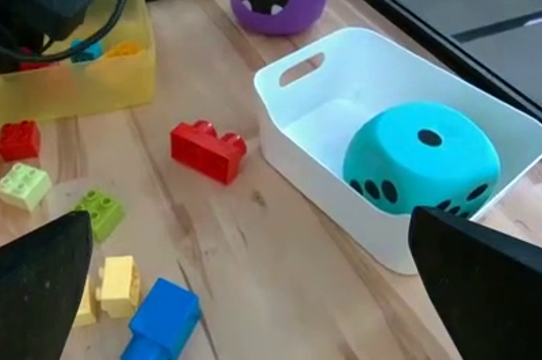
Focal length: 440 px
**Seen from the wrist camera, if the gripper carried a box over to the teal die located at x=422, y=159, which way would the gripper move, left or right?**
right

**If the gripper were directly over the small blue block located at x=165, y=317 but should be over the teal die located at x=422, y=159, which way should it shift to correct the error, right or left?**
right

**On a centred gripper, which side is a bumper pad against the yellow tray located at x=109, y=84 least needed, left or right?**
right

